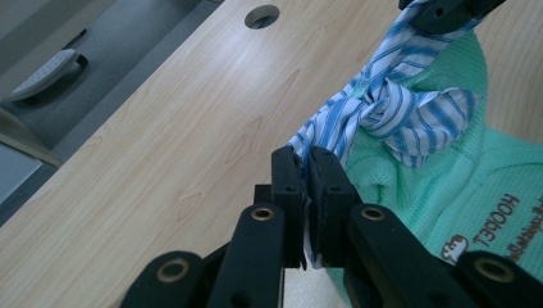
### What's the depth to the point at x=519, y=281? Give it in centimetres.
around 5.1 centimetres

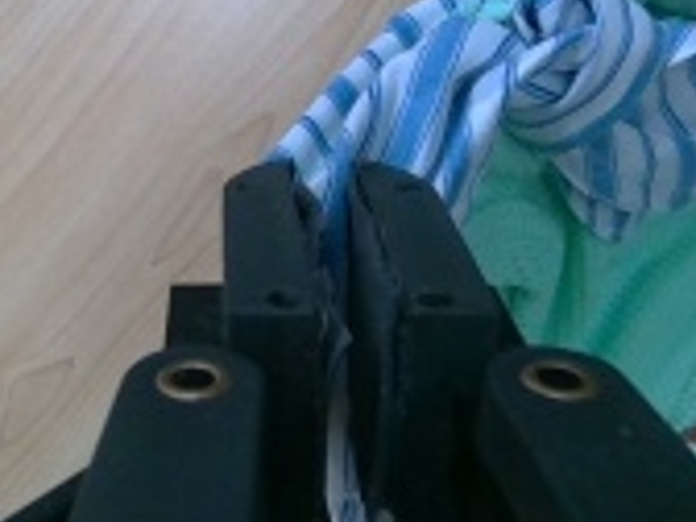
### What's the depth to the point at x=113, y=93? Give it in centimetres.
around 30.6 centimetres

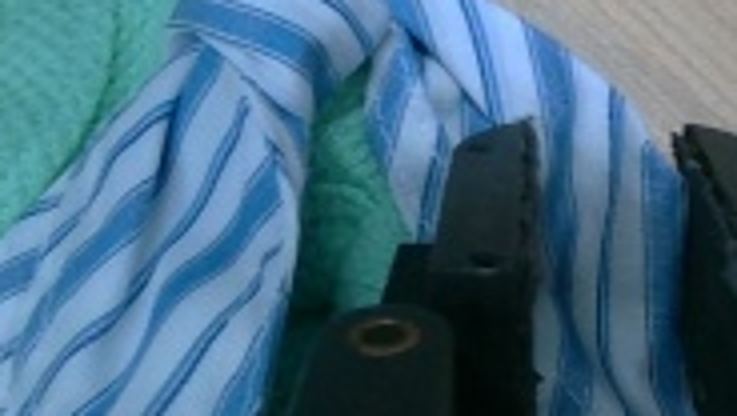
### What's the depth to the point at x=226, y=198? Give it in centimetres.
around 9.3 centimetres

